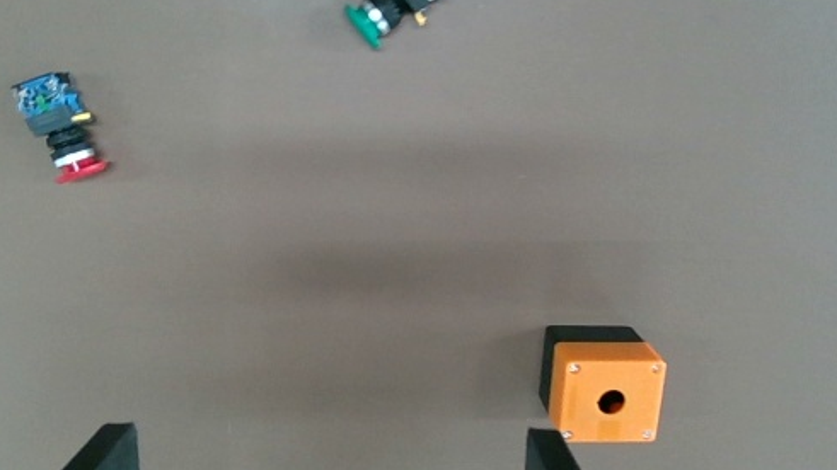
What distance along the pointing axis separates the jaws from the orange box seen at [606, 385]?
0.33m
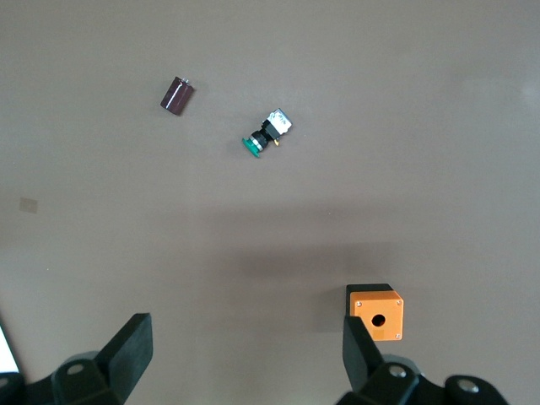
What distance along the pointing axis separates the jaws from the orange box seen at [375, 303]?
0.33m
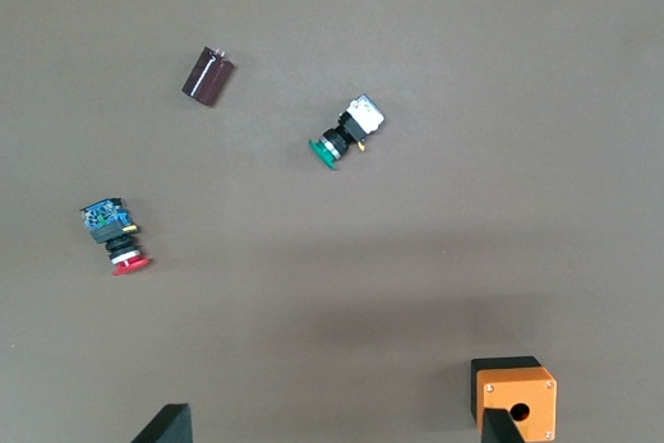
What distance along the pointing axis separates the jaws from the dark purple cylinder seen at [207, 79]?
0.35m
